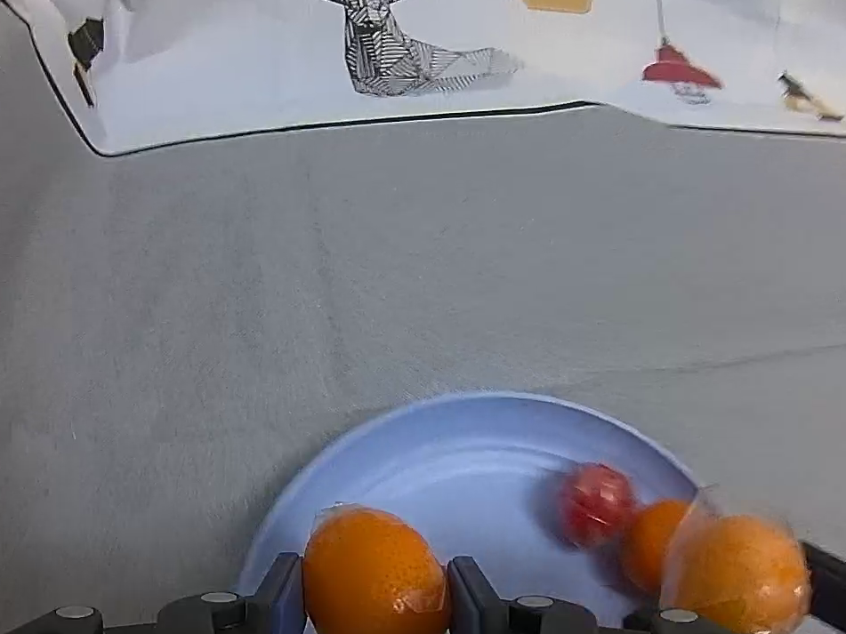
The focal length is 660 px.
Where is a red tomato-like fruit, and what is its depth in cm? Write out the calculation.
Position in the image: (594, 501)
Endpoints: (597, 464), (597, 544)
Span in the image = 544 − 464 = 80 px
Physical span ≈ 3.1 cm
Distance = focal length × physical span ÷ span in the image = 660 × 3.1 ÷ 80 = 25.6 cm
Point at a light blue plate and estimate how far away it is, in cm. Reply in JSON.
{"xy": [471, 469], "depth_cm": 26.0}
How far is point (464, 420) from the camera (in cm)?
25.9
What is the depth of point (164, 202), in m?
0.342
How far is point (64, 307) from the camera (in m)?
0.284
